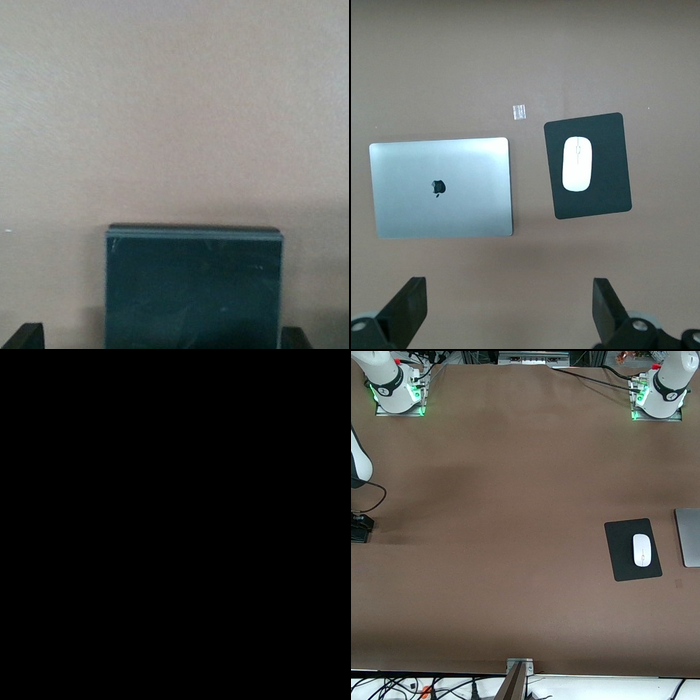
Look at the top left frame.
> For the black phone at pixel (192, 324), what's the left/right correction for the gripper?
11 millimetres right.
